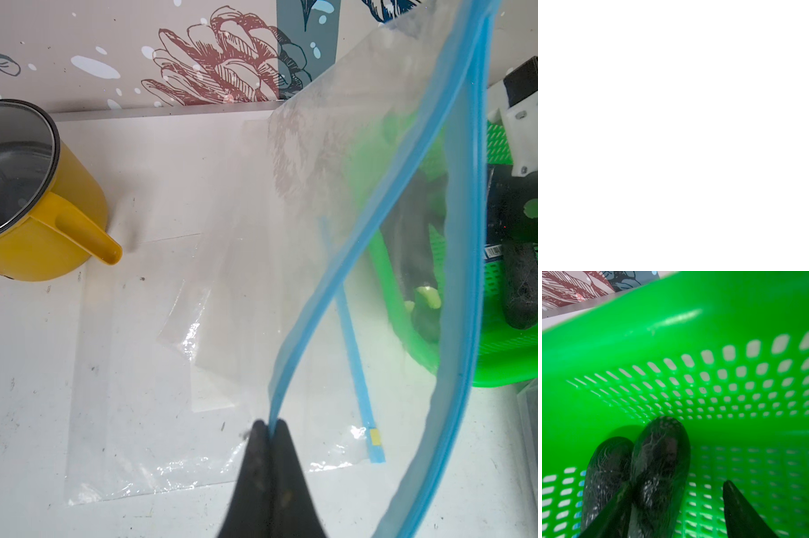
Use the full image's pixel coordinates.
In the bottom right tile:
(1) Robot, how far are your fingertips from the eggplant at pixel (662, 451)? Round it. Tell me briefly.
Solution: The eggplant at pixel (662, 451) sits 3 centimetres from the gripper's fingertips.
